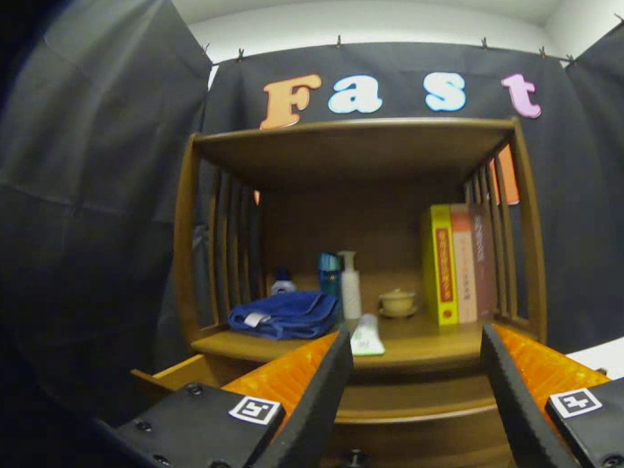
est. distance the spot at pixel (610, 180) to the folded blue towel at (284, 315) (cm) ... 133.2
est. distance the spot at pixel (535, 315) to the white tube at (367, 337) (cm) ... 29.7
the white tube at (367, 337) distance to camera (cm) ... 50.3
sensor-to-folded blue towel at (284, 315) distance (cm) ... 58.0
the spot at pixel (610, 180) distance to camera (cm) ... 68.7
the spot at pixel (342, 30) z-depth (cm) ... 135.4
